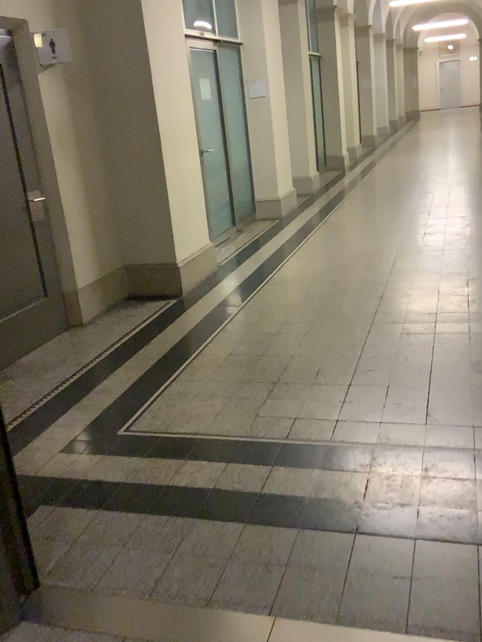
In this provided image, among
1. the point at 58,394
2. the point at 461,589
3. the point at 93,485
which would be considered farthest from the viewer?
the point at 58,394

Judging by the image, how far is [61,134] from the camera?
15.9 feet

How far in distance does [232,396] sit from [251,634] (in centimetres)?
168

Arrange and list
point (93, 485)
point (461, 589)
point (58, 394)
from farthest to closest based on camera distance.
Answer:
1. point (58, 394)
2. point (93, 485)
3. point (461, 589)

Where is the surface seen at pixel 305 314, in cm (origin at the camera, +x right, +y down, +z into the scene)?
(45, -4, 472)

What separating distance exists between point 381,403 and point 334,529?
1.03 metres

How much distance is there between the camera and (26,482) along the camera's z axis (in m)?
2.92

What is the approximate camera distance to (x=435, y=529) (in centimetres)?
234

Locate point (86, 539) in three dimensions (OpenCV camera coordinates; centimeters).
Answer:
(-56, 80, 251)

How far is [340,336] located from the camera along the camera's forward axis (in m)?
4.24

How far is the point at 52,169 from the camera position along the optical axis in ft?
15.6

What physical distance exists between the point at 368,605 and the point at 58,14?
14.6 ft

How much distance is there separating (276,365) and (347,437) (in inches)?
38.8

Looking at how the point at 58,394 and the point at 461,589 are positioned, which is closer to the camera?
the point at 461,589

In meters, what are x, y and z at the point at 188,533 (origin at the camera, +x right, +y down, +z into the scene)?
(-0.19, 0.77, 2.48)

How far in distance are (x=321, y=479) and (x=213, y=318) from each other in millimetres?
2303

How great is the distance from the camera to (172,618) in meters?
2.08

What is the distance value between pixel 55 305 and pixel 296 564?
3219 millimetres

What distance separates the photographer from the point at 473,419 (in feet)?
10.0

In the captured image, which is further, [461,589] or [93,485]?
[93,485]

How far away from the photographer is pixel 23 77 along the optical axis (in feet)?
14.4

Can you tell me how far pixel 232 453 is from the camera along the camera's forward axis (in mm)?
3023
